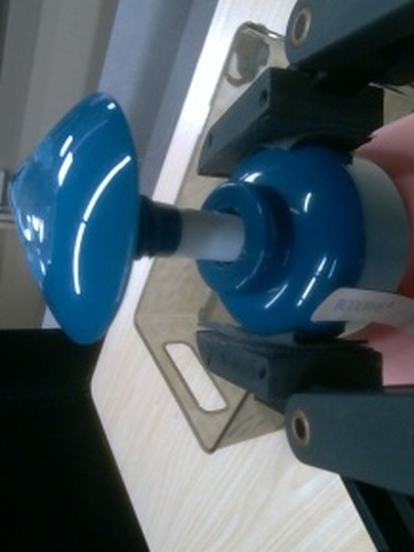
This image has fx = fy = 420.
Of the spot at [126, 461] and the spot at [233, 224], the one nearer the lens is the spot at [233, 224].
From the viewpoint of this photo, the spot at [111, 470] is 126.4 cm away.
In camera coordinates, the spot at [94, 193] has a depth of 5.7 cm.
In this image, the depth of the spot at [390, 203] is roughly 7.7 cm.
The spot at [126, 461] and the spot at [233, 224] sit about 57.7 cm from each other.
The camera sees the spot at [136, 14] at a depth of 211.4 cm.
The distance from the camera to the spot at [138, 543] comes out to 106.6 cm.
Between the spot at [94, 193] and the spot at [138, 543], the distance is 125.2 cm.
